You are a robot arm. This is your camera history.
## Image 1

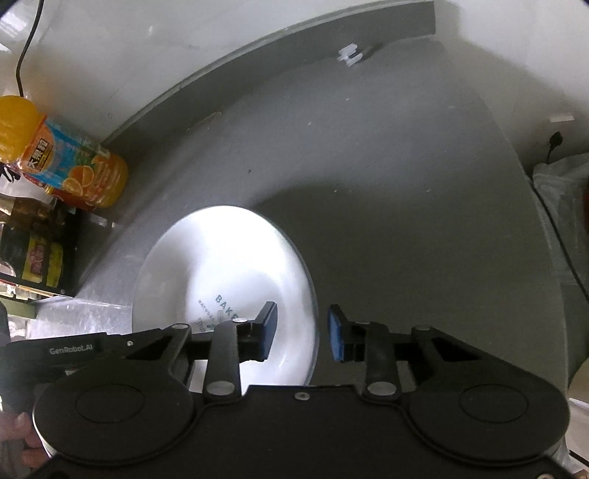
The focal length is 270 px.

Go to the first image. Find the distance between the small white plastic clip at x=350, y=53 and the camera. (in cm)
22.6 cm

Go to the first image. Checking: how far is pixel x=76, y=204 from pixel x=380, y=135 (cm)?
44.8 cm

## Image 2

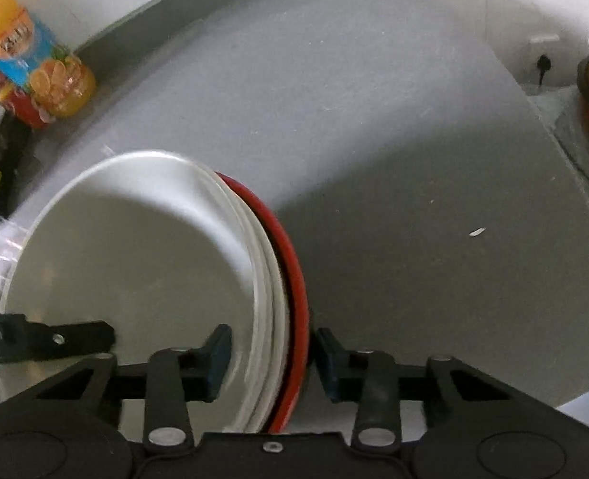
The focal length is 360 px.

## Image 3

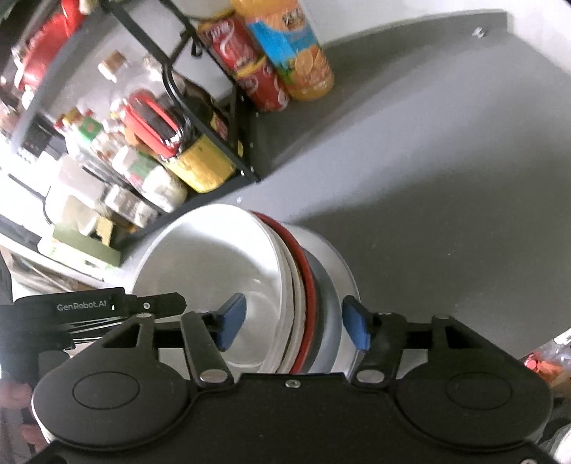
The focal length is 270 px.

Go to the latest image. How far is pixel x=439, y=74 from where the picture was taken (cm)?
31.3 cm

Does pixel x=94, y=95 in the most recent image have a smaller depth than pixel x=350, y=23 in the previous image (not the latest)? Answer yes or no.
no

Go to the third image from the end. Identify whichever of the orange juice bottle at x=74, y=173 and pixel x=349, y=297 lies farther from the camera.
the orange juice bottle at x=74, y=173

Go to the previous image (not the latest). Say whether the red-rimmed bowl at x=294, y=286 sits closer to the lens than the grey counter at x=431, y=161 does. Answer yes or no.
yes

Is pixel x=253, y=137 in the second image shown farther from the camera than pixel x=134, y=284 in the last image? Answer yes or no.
yes

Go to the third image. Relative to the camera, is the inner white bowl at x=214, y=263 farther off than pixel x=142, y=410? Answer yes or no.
yes

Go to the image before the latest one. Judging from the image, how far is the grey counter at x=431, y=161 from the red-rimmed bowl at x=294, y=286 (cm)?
15.3 cm

